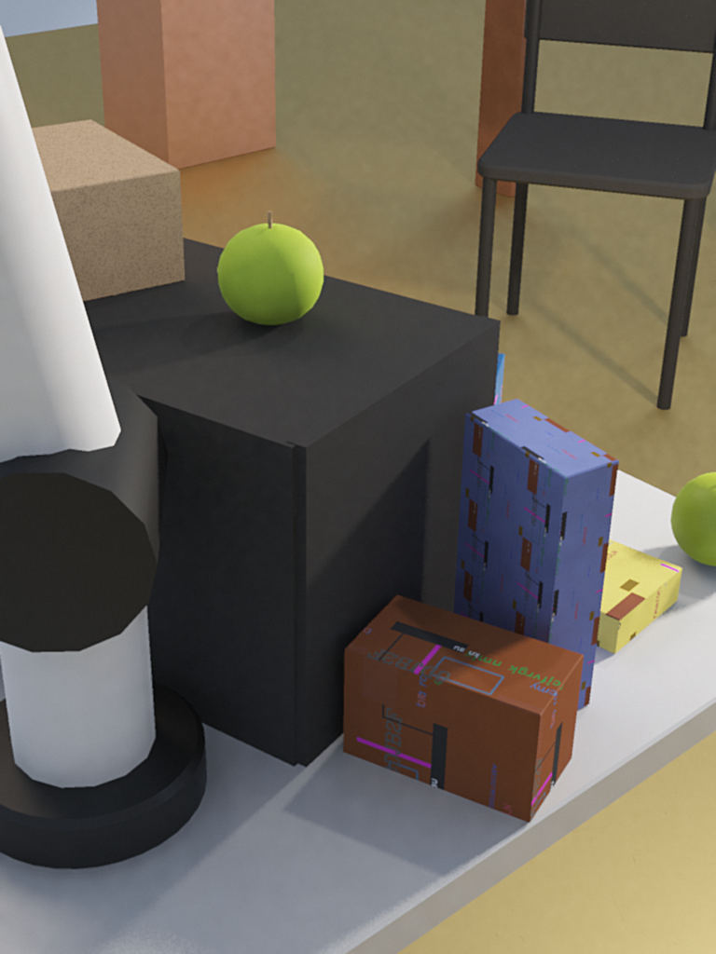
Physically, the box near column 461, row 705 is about 139 mm in length.
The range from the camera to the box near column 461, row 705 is 771 mm.
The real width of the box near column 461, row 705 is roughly 96 mm.
